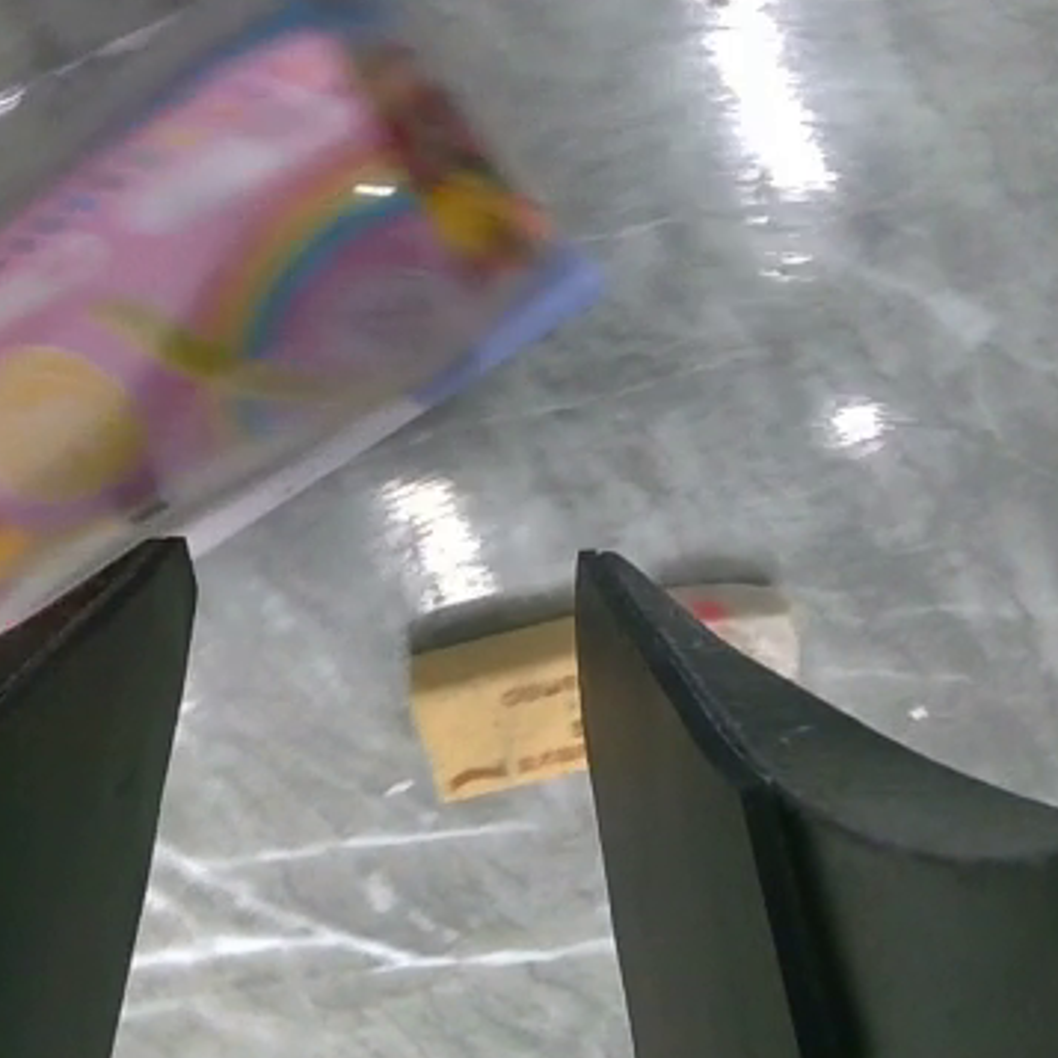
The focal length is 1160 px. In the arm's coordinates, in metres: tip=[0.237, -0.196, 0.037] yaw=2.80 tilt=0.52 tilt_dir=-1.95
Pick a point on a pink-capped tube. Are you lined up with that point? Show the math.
Pink-capped tube: pixel (78, 416)
Where the gripper would land: (387, 482)
Error right in the image ≈ -0.033 m
Error up in the image ≈ 0.027 m
Image right, in the arm's axes = (cos(yaw), sin(yaw)) = (cos(2.80), sin(2.80)) = (-0.942, 0.335)
Image up, in the arm's axes = (-sin(yaw), cos(yaw)) = (-0.335, -0.942)
Move = error right × image right + error up × image up = -0.033 × (-0.942, 0.335) + 0.027 × (-0.335, -0.942) = (0.022, -0.036) m
Goal = tip + move = (0.237, -0.196) + (0.022, -0.036) = (0.259, -0.232) m
Length of the move = √(0.022² + (-0.036)²) = 0.042 m
Lined up (within 0.02 m)? 0.042 ≥ 0.02, so no
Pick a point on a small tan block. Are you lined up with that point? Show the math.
Small tan block: pixel (508, 712)
Where the gripper would land: (387, 482)
Error right in the image ≈ 0.018 m
Error up in the image ≈ -0.034 m
Image right, in the arm's axes = (cos(yaw), sin(yaw)) = (cos(2.80), sin(2.80)) = (-0.942, 0.335)
Image up, in the arm's axes = (-sin(yaw), cos(yaw)) = (-0.335, -0.942)
Move = error right × image right + error up × image up = 0.018 × (-0.942, 0.335) + (-0.034) × (-0.335, -0.942) = (-0.006, 0.038) m
Goal = tip + move = (0.237, -0.196) + (-0.006, 0.038) = (0.231, -0.158) m
Length of the move = √((-0.006)² + 0.038²) = 0.038 m
Lined up (within 0.02 m)? 0.038 ≥ 0.02, so no
